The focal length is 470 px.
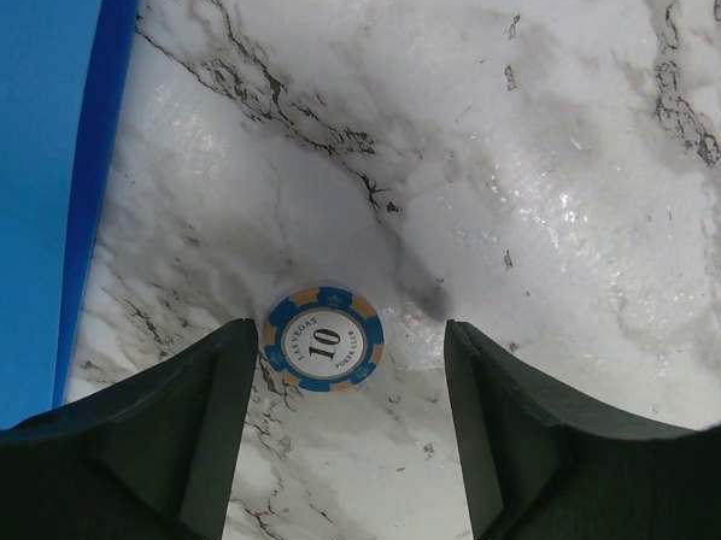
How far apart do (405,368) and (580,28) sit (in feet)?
0.378

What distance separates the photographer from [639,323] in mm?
160

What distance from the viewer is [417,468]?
0.608 feet

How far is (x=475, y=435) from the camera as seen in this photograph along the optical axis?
0.107 meters

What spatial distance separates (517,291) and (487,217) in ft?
0.093

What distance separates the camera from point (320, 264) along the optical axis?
0.488 feet

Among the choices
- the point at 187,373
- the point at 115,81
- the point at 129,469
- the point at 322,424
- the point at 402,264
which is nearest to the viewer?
the point at 129,469

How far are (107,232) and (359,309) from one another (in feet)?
0.265

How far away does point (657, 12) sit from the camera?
0.121 m

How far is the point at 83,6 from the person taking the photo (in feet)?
0.331

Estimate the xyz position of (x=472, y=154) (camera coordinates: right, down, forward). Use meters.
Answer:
(0.032, -0.033, 0.135)

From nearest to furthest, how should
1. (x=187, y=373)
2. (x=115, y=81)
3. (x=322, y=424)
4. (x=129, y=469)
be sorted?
(x=129, y=469), (x=187, y=373), (x=115, y=81), (x=322, y=424)

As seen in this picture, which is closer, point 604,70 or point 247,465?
point 604,70

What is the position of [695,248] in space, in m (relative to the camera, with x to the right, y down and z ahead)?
(0.108, -0.007, 0.149)

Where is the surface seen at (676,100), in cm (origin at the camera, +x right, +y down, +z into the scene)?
(8.9, -4.8, 13.0)

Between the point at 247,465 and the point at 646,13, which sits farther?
the point at 247,465

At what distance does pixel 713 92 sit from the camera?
129 millimetres

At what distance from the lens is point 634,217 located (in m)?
0.144

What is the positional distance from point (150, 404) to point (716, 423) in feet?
0.672

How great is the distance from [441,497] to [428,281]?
99mm

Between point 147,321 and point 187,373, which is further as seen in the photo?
point 147,321

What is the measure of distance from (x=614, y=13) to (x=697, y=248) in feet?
0.258

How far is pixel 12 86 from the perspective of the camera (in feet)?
0.352
